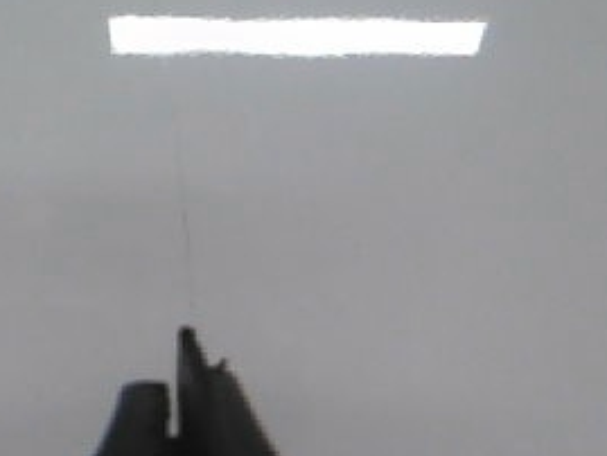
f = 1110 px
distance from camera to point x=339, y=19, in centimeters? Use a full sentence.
The z-distance from the camera to point x=339, y=19 is 30.4 centimeters.
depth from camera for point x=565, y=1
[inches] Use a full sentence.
Measured from the camera, point x=565, y=1 is 12.1 inches away.
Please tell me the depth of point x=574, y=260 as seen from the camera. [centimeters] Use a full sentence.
Point x=574, y=260 sits 31.4 centimeters from the camera.
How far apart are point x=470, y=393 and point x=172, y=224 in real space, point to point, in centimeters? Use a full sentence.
The segment joining point x=470, y=393 and point x=172, y=224 has a length of 9.4 centimeters.
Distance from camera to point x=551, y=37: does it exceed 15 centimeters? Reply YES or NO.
YES
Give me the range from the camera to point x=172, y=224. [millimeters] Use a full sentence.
The distance between the lens and point x=172, y=224 is 305 millimeters.
